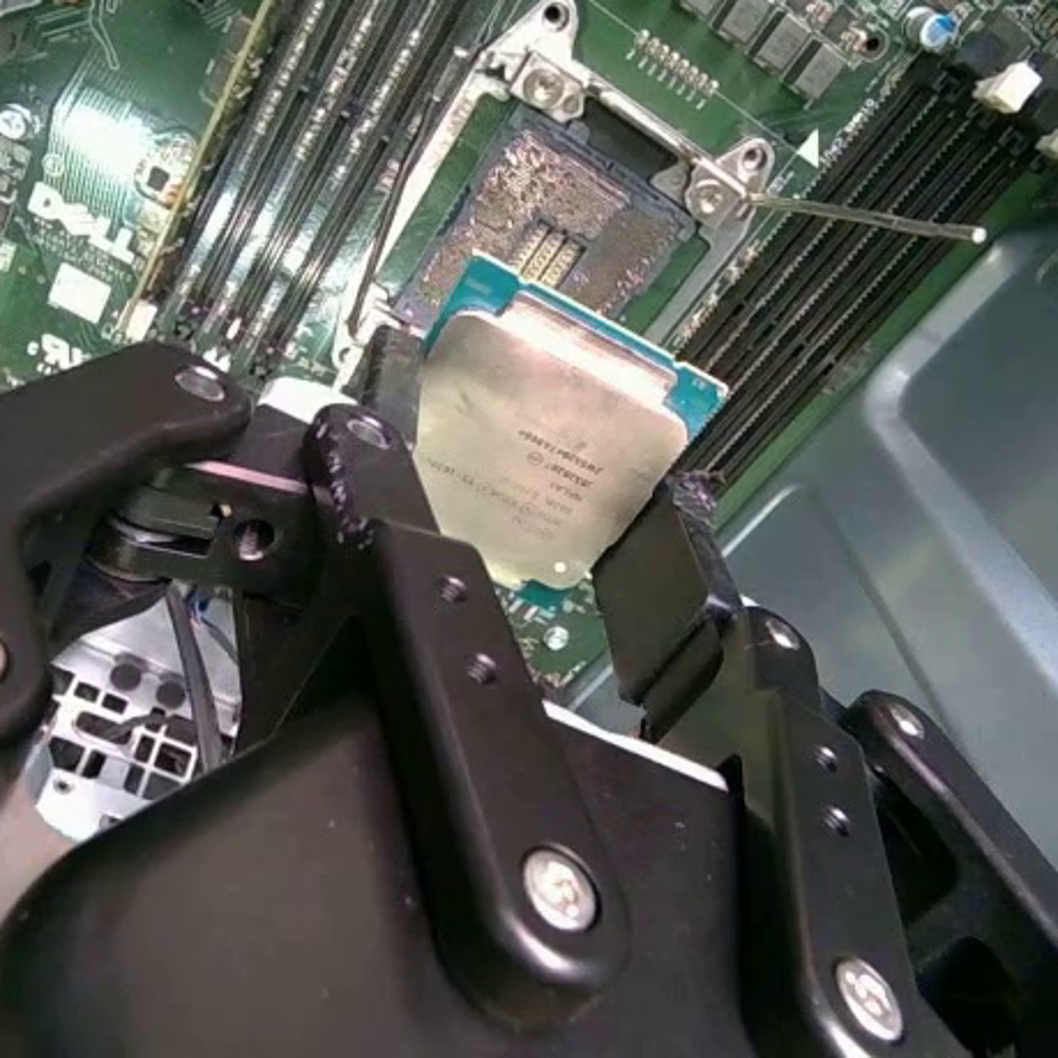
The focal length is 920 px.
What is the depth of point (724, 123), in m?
0.206
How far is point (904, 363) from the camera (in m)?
0.236
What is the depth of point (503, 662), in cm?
8.0
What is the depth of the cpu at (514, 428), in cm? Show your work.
Real size ≈ 4.3 cm
Edge pixels: (420, 375), (645, 501)
Size in the image = √((645 − 420)² + (501 − 375)²) = 258 px
Depth = focal length × real size / size in the image = 920 × 4.3 / 258 = 15.3 cm
